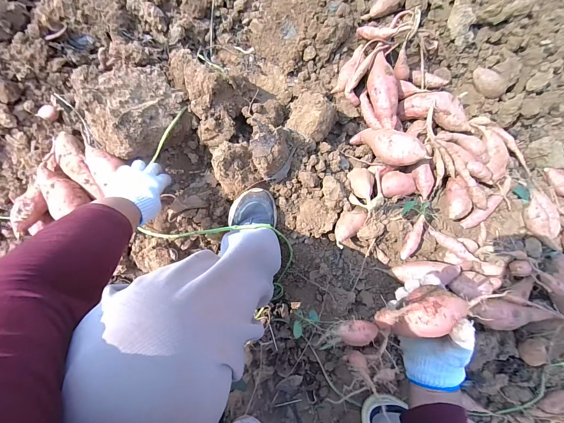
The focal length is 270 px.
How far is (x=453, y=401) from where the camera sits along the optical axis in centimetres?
36.3

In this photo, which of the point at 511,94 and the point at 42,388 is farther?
the point at 511,94

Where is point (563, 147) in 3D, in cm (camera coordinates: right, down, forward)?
(80.2, -18.3, 76.5)

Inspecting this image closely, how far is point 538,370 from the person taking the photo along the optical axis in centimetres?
61.8

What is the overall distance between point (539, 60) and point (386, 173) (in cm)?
54.1

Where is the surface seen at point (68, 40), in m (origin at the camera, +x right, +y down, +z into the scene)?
(-0.503, -0.404, 0.644)

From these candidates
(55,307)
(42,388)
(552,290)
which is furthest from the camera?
(552,290)

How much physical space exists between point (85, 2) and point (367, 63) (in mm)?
684

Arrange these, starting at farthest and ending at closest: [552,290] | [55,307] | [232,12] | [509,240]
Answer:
[232,12] → [509,240] → [552,290] → [55,307]

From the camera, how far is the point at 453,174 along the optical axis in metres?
0.655

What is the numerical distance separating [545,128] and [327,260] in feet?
2.514

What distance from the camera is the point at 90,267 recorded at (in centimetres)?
32.2

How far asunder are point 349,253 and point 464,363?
0.305m

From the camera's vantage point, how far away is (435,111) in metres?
0.659

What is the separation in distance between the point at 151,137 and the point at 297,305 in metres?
0.507

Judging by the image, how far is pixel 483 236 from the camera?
68.7cm

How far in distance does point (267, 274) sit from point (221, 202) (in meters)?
0.207

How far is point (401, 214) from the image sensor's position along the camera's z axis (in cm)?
57.4

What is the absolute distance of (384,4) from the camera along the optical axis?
0.694 metres

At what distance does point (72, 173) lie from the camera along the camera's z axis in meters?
0.564

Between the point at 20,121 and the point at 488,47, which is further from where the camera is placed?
the point at 488,47

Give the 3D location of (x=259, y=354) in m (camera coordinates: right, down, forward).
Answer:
(-0.051, 0.330, 0.626)
